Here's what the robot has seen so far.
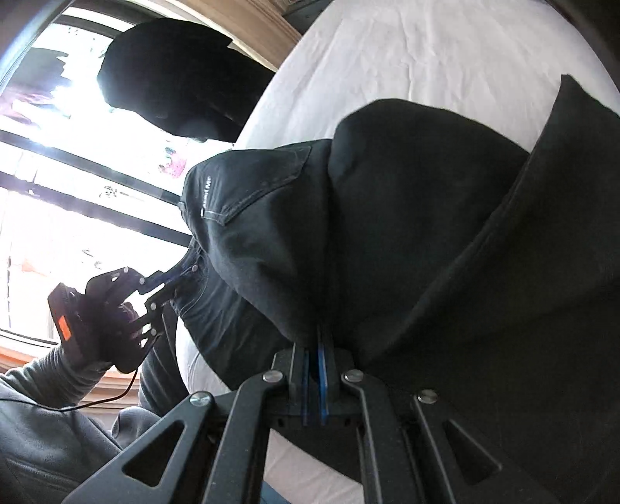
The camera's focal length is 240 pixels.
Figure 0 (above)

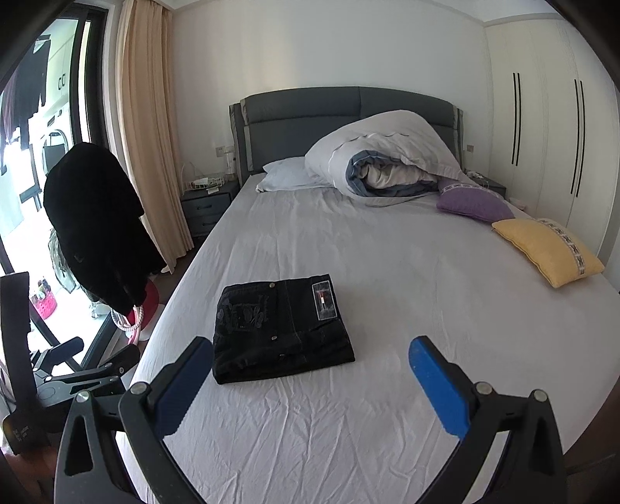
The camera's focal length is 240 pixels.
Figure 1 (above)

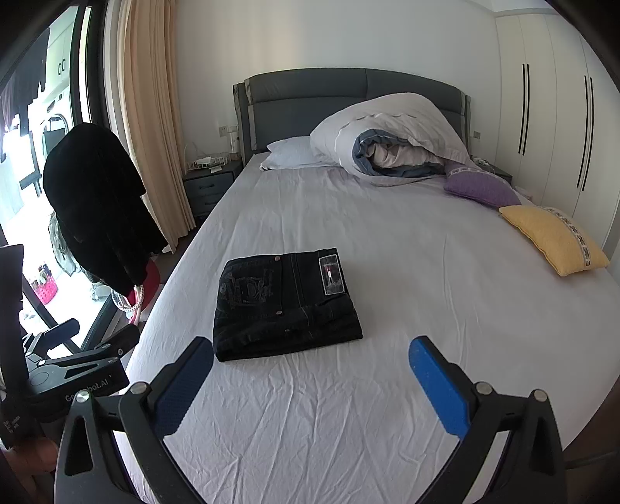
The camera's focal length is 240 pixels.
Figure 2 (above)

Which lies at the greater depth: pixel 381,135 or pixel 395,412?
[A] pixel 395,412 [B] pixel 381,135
[B]
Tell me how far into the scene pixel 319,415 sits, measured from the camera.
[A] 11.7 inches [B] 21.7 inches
[A]
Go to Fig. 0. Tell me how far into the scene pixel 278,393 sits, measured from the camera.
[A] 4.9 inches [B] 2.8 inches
[B]
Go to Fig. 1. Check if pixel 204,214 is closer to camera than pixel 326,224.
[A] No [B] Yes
[A]
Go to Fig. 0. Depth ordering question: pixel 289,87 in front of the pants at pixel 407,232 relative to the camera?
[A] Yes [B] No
[B]
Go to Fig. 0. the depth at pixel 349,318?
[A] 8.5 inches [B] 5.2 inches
[B]
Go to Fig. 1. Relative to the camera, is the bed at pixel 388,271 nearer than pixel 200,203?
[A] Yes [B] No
[A]
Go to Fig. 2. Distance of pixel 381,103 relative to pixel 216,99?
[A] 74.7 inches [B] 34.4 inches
[A]
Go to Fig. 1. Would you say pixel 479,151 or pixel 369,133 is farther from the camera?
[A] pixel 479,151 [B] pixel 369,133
[A]
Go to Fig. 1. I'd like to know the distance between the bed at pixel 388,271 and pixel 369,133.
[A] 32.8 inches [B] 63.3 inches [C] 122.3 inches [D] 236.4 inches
[A]
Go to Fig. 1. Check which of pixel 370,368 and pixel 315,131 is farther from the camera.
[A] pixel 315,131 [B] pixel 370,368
[A]
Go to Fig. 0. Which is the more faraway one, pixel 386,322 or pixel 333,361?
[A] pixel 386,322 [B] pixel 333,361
[A]
